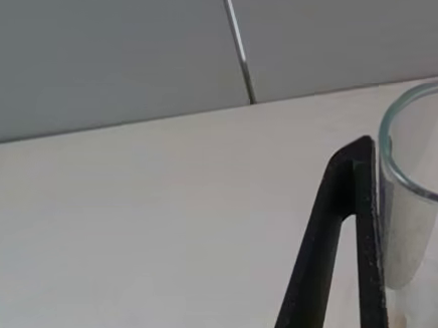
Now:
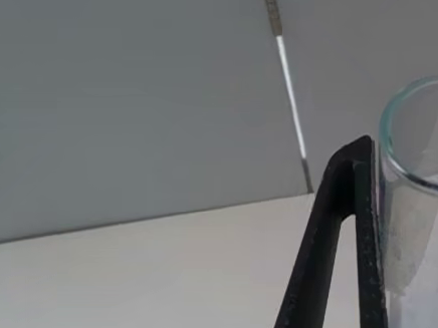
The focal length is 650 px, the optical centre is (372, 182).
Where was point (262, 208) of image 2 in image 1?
[195, 121]
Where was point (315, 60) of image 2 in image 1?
out of view
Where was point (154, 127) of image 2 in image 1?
out of view
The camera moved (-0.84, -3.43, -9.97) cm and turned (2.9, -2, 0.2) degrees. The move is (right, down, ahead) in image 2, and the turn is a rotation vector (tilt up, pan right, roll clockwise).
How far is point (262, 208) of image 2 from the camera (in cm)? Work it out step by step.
Match in image 1: (195, 121)
Lens distortion: small
With the camera's turn undone = (195, 121) rotated by (-2.9, 2, -0.2) degrees = (220, 155)
Parallax in y = 155 − 208 = -53 px
Pixels from centre = 155 − 182 = -27 px
Depth = (focal length × move down − pixels from centre × move ahead) ÷ parallax = (650 × (-3.43) − (-27) × (-9.97)) ÷ (-53) = (-2229.5 − 269.19) ÷ (-53) = -2498.69 ÷ (-53) = 47.1 cm
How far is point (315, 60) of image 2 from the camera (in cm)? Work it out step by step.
Match in image 1: out of view, so can't triangulate
Depth by eye ≈ 37.8 cm
